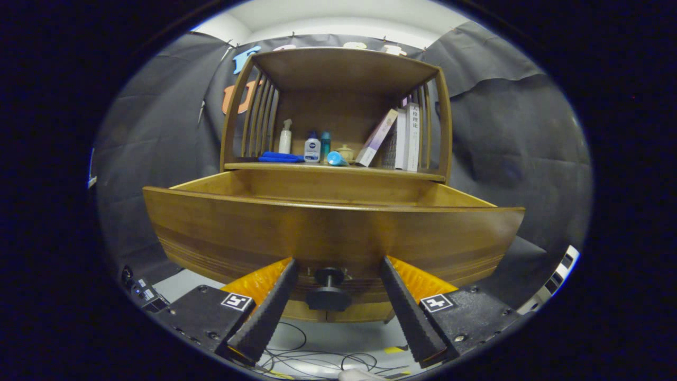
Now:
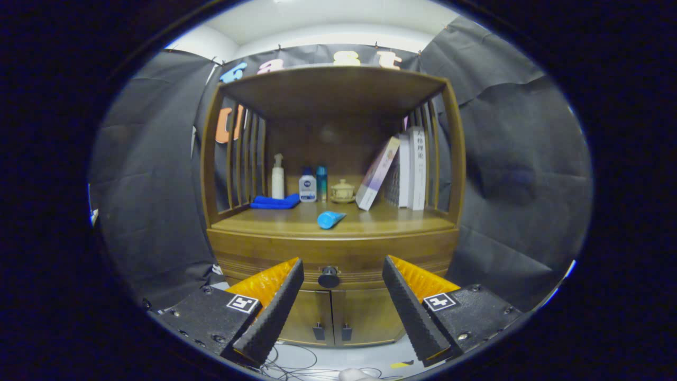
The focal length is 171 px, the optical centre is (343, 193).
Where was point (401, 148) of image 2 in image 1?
[398, 119]
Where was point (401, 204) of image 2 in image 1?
[396, 165]
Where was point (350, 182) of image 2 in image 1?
[351, 147]
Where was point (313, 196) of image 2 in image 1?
[316, 157]
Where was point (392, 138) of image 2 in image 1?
[391, 110]
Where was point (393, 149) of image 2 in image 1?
[392, 118]
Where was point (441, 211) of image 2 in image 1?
[432, 170]
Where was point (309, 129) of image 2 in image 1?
[318, 101]
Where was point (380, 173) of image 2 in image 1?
[379, 136]
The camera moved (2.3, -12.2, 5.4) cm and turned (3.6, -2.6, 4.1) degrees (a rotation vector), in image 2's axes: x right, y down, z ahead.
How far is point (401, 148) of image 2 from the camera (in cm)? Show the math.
Same point in image 1: (398, 119)
Lens distortion: too large to triangulate
Estimated depth ≈ 45.9 cm
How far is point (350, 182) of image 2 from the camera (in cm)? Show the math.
Same point in image 1: (351, 147)
Lens distortion: too large to triangulate
Estimated depth ≈ 63.5 cm
